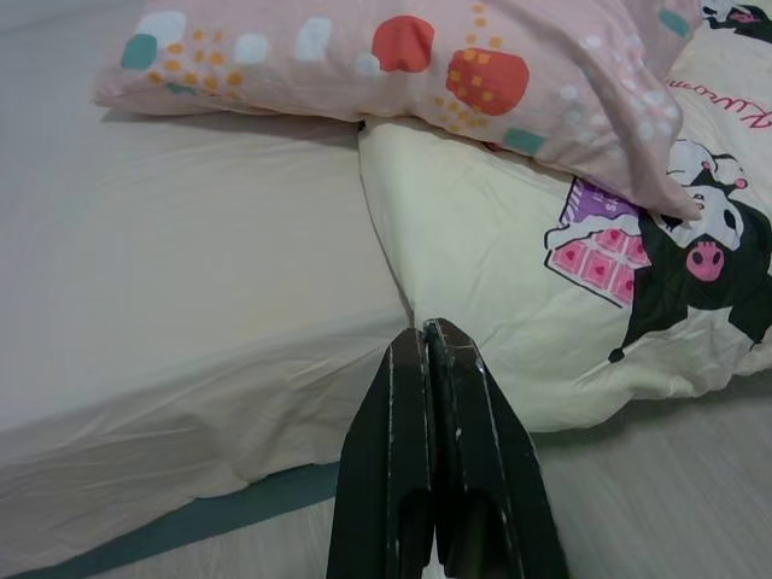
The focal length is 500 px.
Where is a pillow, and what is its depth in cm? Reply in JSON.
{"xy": [553, 81], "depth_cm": 43.8}
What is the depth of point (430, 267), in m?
0.438
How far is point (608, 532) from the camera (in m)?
0.764
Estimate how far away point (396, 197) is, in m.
0.476
